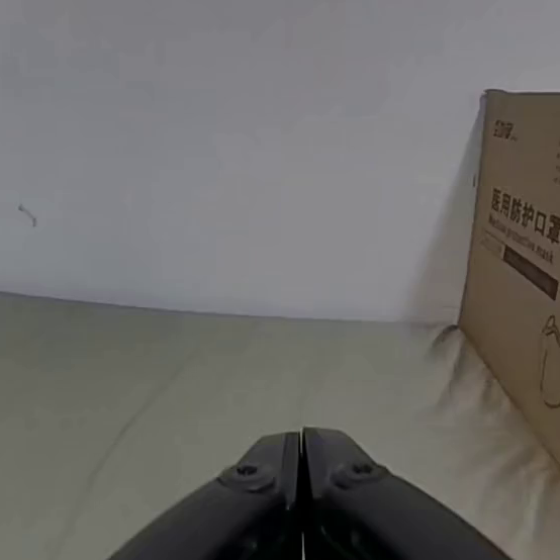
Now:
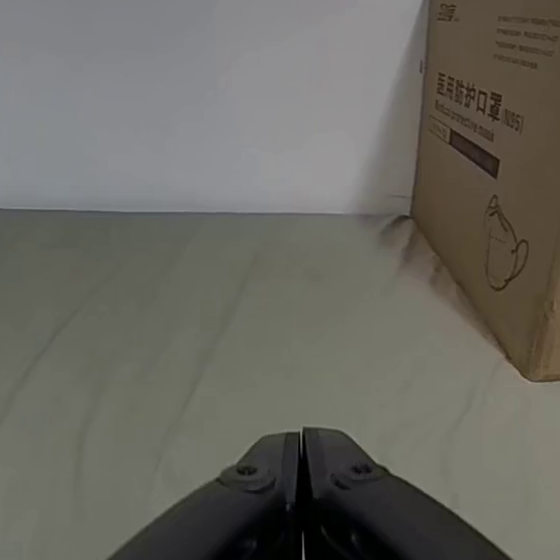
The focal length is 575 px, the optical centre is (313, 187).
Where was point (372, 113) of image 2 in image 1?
[426, 225]
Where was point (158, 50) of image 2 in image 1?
[219, 153]
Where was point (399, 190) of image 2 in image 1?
[449, 301]
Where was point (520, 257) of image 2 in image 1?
out of view
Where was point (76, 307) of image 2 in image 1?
[136, 410]
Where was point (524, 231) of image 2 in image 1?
out of view
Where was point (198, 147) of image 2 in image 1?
[254, 251]
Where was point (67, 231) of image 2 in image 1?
[121, 328]
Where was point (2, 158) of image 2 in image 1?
[56, 247]
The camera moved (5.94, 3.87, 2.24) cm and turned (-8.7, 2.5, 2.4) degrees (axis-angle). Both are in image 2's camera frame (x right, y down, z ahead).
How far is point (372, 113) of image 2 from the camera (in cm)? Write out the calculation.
Same point in image 1: (426, 225)
Lens distortion: small
Without the rotation = (426, 225) rotated by (8.7, -2.5, -2.4) degrees = (400, 133)
Shift in x = 400 − 372 = 28 px
Pixels from centre = 400 − 313 = 87 px
Depth = (focal length × move right − pixels from centre × move ahead) / shift = (575 × 5.94 − 87 × 2.24) / 28 = (3415.5 − 194.88) / 28 = 3220.62 / 28 = 115.0 cm
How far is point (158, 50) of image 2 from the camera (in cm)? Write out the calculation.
Same point in image 1: (219, 153)
Lens distortion: too large to triangulate
Depth ≈ 105.3 cm
